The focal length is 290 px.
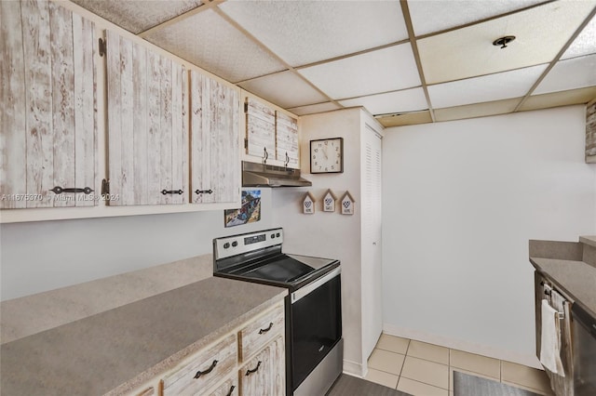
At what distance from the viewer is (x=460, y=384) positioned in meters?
2.42

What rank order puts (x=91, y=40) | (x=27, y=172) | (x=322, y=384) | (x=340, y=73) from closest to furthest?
(x=27, y=172), (x=91, y=40), (x=340, y=73), (x=322, y=384)

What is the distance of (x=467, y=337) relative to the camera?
2.94 metres

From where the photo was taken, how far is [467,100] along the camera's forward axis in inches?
92.9

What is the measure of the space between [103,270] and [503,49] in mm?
2369

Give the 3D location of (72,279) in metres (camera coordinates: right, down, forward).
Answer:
(-1.04, 0.38, 1.33)

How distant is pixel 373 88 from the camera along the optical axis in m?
2.12

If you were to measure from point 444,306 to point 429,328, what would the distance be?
0.99 ft

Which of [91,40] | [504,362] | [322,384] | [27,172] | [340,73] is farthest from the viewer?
[504,362]

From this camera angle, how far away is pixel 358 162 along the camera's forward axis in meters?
2.57

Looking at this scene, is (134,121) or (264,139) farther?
(264,139)

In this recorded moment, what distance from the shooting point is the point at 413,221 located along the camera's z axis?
317 centimetres

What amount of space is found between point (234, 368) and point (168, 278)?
694mm

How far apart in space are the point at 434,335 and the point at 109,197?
327 centimetres

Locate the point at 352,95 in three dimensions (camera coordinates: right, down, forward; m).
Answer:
(0.43, -0.81, 2.26)

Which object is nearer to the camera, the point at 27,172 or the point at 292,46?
the point at 27,172

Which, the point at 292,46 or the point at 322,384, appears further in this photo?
the point at 322,384

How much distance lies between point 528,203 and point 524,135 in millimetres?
638

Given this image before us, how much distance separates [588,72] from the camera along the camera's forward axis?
1812 millimetres

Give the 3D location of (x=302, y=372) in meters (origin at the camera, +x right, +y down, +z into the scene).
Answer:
(0.03, 1.18, 1.95)

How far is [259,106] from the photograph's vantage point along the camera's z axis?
7.33ft

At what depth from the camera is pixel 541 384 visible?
242 centimetres

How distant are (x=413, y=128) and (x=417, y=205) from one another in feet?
2.80
